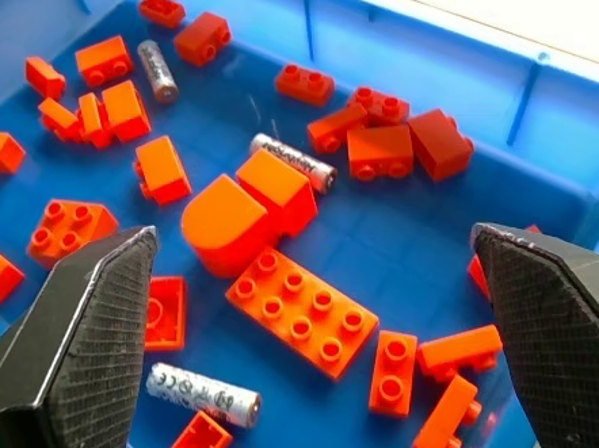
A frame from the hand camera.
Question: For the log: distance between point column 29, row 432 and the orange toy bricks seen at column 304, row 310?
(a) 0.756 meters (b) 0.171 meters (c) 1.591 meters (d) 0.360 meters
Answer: b

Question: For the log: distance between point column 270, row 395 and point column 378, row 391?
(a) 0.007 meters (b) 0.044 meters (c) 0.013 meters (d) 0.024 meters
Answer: b

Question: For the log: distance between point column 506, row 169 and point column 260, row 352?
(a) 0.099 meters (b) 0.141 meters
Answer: b

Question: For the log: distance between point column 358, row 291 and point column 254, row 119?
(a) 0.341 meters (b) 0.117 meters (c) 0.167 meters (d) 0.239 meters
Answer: b

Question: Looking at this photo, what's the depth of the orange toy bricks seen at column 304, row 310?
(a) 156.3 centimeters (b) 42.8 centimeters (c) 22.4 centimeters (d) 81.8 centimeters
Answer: c

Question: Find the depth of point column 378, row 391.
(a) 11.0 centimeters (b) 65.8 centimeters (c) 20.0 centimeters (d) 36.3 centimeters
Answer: c

